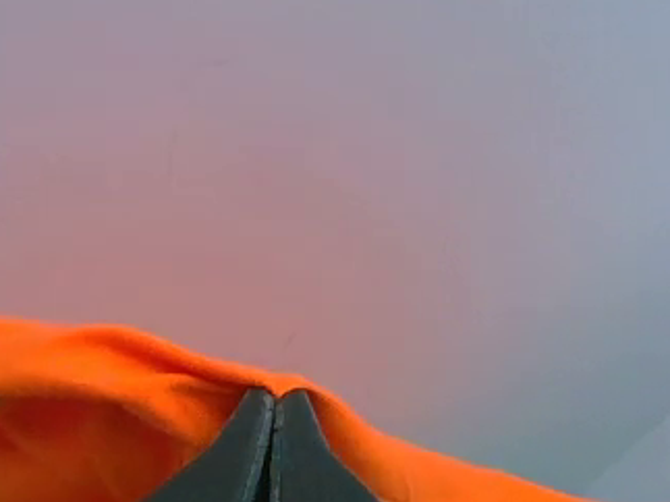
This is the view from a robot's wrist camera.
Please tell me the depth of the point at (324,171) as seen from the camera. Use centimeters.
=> Approx. 49.3 centimeters.
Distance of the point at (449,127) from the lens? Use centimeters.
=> Approx. 51.2 centimeters.
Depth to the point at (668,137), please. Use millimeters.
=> Approx. 608 millimeters.
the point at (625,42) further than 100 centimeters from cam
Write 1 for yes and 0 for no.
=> 0
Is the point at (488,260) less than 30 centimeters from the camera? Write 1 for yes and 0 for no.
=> 0
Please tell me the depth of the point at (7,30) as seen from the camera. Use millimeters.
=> Approx. 364 millimeters.
